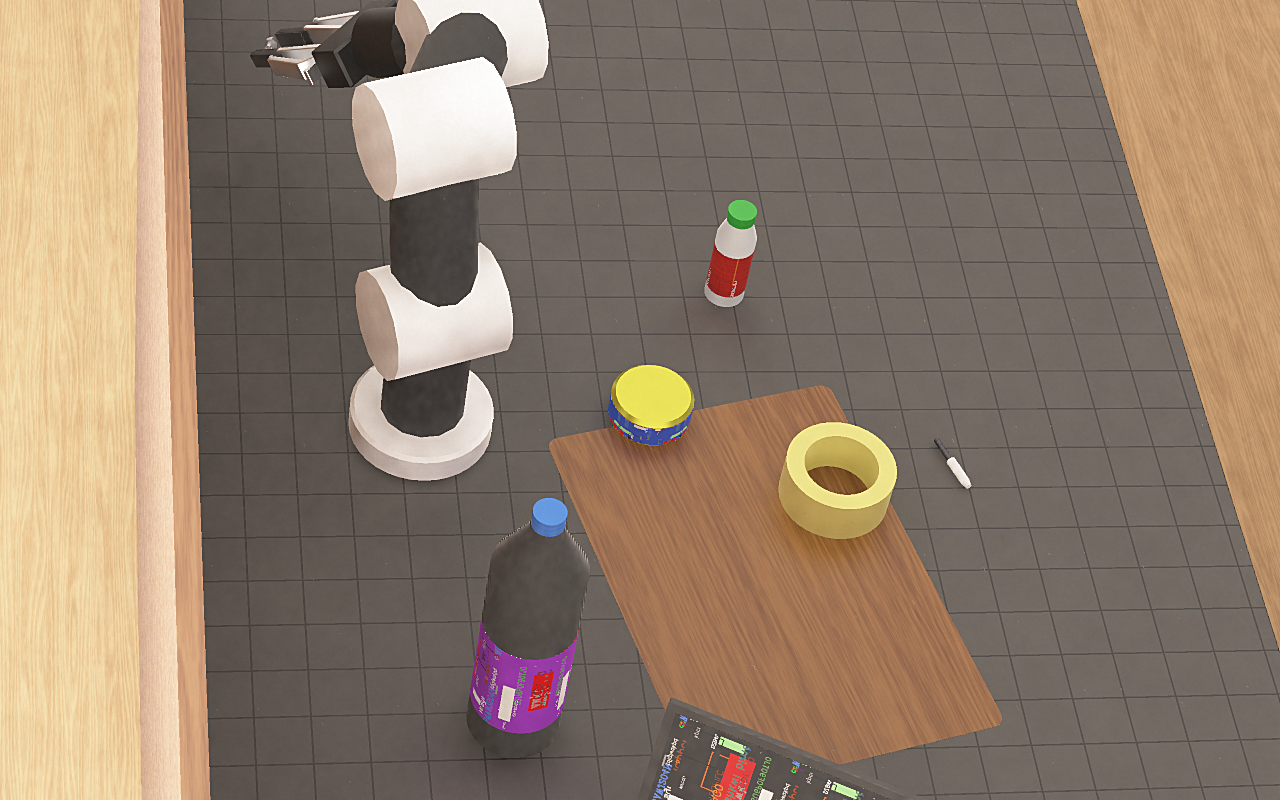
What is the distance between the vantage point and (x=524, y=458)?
3028 mm

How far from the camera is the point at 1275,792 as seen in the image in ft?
9.460

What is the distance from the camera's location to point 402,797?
9.017 feet

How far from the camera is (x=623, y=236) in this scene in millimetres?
3249

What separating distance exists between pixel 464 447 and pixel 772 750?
0.536m

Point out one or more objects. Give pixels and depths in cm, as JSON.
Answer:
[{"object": "plug", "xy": [953, 465], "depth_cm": 308.8}]

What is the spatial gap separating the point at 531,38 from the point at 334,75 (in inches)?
9.12

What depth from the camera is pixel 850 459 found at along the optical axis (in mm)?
3062

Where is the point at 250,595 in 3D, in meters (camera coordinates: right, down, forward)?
(-0.370, 0.186, 2.873)

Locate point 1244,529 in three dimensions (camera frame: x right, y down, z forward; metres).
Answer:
(0.852, 0.183, 4.259)

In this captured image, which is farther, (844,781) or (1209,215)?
(1209,215)

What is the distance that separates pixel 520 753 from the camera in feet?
9.149

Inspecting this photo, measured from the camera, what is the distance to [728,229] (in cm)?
312.9

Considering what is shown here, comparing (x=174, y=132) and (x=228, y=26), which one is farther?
(x=228, y=26)

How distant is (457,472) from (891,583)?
1.455ft

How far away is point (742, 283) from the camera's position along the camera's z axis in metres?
3.181

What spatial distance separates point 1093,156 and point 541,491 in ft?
2.731

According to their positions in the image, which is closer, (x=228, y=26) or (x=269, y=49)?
(x=269, y=49)
